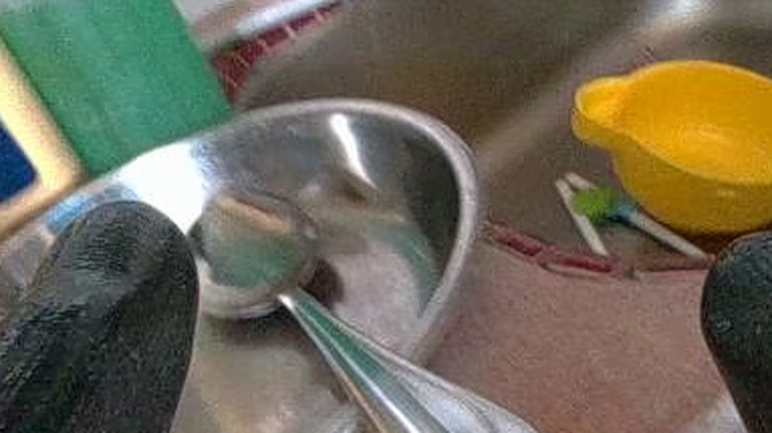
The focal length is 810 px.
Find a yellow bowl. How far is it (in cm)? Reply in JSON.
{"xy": [714, 139], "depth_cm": 42.9}
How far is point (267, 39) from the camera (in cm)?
42.7
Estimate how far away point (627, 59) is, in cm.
54.8
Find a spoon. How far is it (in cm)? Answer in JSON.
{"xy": [353, 385], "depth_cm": 14.3}
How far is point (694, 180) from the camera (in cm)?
39.2
